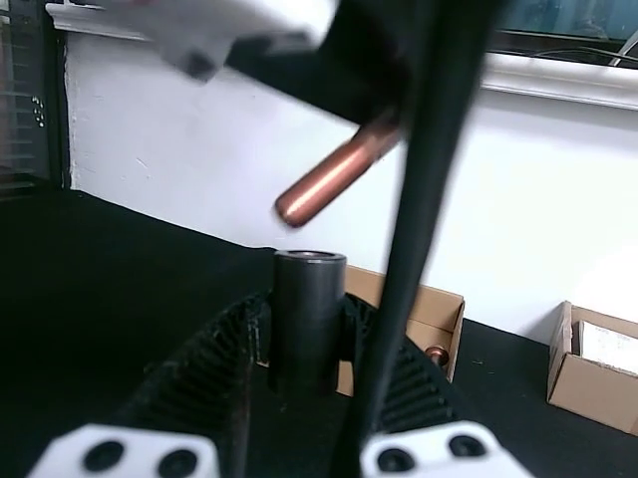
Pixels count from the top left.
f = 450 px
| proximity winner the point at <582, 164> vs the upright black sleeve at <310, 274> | upright black sleeve at <310, 274> |
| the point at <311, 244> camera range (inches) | 21.9 |
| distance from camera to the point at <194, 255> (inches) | 21.7 |
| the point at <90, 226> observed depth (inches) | 23.2 |
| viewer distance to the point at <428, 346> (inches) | 17.1 |
